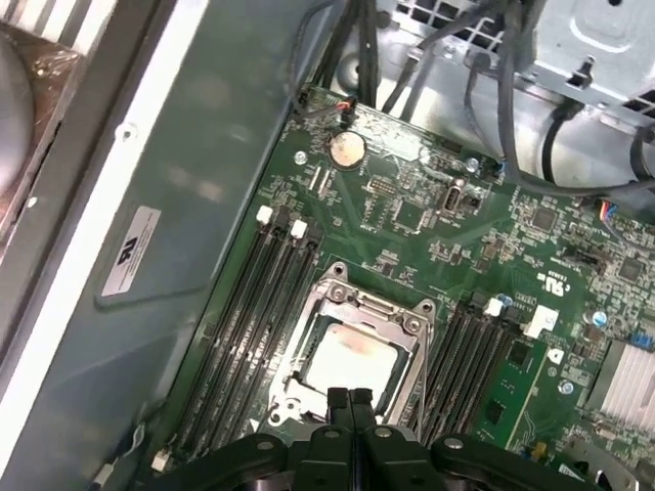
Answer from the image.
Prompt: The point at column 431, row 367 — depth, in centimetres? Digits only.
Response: 23.4

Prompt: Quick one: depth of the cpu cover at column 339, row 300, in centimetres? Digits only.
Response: 23.1

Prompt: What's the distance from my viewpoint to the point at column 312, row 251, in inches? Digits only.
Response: 9.2

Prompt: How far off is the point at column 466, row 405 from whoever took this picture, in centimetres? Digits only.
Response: 23.1

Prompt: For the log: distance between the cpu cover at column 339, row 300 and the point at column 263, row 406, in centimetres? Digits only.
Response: 7.7

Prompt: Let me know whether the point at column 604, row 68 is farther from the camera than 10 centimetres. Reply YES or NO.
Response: YES.

